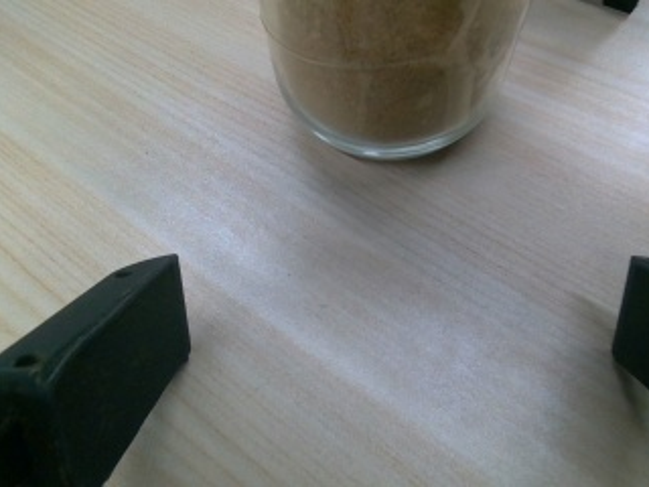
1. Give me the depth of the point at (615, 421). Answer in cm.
Looks like 11.0 centimetres.
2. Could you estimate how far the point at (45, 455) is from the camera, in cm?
Looks like 6.2 centimetres.
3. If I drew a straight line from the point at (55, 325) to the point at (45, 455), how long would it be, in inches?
Somewhere around 0.7 inches.
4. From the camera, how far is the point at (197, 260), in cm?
Somewhere near 14.2 centimetres.
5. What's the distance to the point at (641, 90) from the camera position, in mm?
162 millimetres or so.
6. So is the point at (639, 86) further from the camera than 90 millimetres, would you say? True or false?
true
